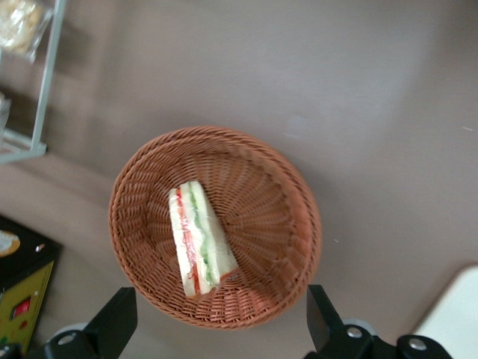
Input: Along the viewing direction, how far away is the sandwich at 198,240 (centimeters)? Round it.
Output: 36
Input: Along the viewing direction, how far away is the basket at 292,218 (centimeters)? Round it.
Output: 41
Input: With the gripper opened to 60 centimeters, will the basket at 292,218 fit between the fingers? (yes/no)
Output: yes
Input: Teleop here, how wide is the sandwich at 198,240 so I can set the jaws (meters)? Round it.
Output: 0.07
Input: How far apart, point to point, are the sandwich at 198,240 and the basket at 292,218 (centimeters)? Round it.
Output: 14
